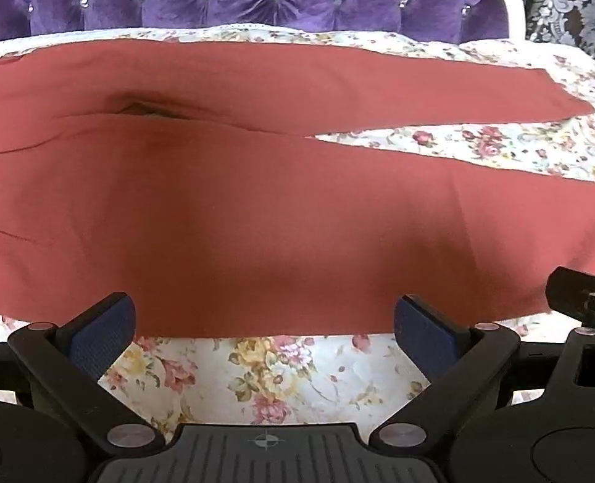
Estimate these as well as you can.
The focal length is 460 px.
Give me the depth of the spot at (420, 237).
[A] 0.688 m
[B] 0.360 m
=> [B] 0.360 m
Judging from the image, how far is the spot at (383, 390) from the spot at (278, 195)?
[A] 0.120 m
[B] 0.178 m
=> [B] 0.178 m
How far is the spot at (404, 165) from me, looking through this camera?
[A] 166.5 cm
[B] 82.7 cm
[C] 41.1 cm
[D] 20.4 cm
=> [C] 41.1 cm
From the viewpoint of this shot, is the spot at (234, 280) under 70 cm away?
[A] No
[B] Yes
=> [B] Yes
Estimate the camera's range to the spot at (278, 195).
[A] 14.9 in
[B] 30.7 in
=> [A] 14.9 in
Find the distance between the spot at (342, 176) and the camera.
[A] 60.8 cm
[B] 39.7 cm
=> [B] 39.7 cm
